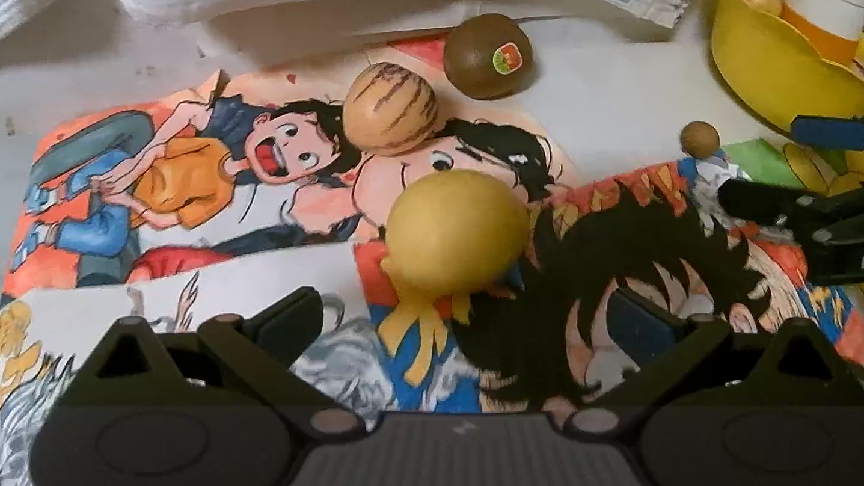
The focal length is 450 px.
**Question:** If things can only be pushed rightward in the camera's view, which of the yellow round fruit at [458, 233] or the small brown round fruit at [701, 139] should be pushed to widen the gap between them?
A: the yellow round fruit B: the small brown round fruit
**Answer:** B

**Question:** Which way, left or right in the camera's view, would the striped tan fruit at [392, 109] move if kicked on the side turned away from the small brown round fruit at [701, 139]?
A: right B: left
**Answer:** A

